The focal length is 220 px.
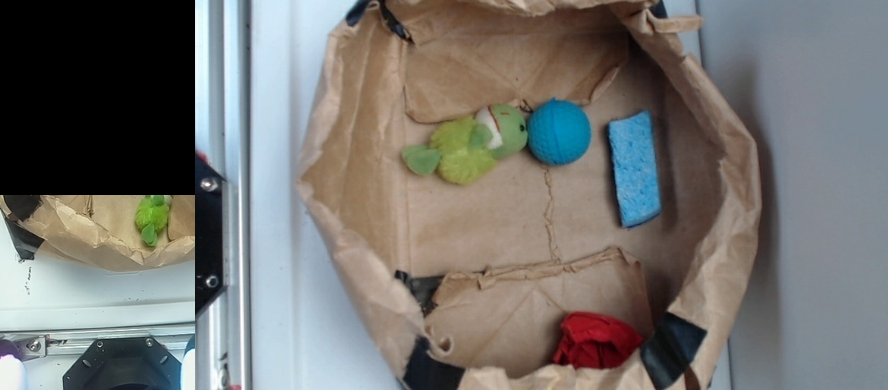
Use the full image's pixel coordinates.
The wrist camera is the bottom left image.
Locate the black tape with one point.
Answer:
[21, 201]

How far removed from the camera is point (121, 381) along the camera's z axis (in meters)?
0.20

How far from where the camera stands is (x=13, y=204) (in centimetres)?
16.3

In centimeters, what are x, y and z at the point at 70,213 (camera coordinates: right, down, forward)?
(-2.0, -5.9, 15.8)

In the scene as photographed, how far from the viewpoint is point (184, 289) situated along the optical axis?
0.906 ft

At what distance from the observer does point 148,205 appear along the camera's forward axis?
0.24 metres

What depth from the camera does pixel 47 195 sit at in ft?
0.50

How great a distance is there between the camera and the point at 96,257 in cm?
17.1

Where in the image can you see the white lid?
(119, 293)

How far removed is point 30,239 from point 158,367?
20.2cm

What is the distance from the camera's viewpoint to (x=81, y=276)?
0.915 ft

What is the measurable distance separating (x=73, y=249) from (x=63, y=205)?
35 millimetres

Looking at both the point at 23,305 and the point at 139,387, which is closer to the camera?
the point at 139,387

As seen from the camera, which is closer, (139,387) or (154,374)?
(139,387)

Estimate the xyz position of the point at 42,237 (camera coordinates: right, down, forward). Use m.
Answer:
(-0.046, -0.046, 0.179)

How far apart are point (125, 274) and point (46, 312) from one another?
113mm

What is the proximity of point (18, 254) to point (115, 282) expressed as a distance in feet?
0.44

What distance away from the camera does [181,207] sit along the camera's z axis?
0.27m
